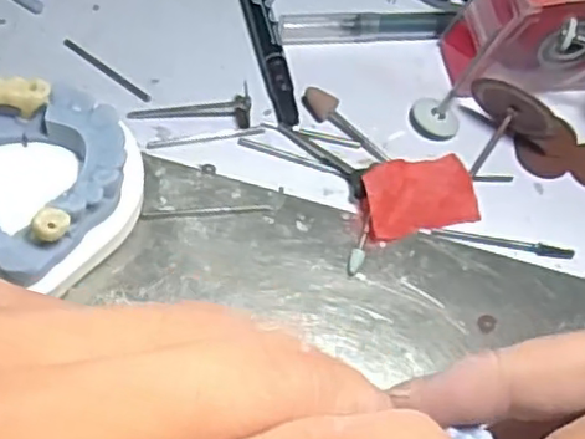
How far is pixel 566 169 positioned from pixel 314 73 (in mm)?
102

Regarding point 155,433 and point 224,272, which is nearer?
point 155,433

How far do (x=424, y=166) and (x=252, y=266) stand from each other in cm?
7.1

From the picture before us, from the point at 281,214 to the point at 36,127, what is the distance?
89 mm

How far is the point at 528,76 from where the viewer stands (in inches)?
12.33

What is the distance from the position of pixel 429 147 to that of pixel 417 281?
58mm

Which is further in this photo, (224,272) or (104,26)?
(104,26)

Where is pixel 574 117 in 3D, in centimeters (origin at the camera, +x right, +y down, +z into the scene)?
(11.1, -4.0, 30.8)

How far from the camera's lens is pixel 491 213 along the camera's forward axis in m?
0.281

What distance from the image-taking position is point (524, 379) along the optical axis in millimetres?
165

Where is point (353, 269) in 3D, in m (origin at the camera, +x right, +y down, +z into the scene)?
(0.020, 0.017, 0.259)

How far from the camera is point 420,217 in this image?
0.272 m

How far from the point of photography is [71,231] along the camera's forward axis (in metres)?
0.233

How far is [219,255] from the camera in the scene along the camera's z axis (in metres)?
0.258

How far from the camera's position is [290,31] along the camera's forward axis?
0.306 meters

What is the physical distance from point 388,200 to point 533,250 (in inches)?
2.21

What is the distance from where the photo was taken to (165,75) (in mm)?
295

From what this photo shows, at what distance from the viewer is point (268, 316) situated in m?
0.247

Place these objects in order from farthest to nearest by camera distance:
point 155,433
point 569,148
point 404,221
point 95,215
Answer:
point 569,148 > point 404,221 > point 95,215 > point 155,433

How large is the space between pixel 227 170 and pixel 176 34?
0.225 ft

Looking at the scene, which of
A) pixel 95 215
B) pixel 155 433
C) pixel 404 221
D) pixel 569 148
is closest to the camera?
pixel 155 433

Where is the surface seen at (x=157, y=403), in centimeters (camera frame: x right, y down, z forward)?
(-1.9, 2.6, 10.8)

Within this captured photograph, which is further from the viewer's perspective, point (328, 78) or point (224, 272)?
point (328, 78)
